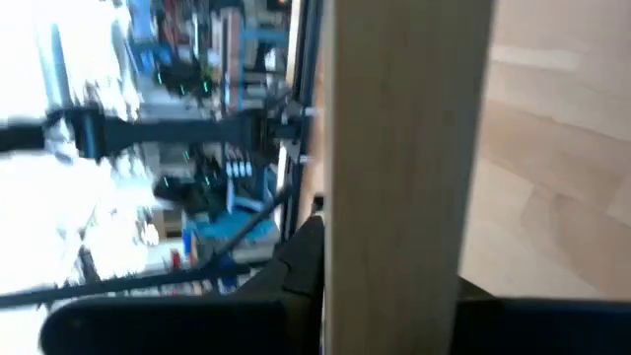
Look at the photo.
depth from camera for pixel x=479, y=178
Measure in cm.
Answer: 30.4 centimeters, roughly.
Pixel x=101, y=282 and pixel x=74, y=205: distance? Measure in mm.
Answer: ~3296 millimeters
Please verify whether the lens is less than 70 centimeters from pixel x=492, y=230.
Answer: yes
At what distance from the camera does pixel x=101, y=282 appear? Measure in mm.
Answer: Depth: 700 millimeters.
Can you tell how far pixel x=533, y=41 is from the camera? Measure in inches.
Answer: The depth is 9.9 inches.
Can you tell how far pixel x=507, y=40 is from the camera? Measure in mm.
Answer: I'd say 271 millimeters.
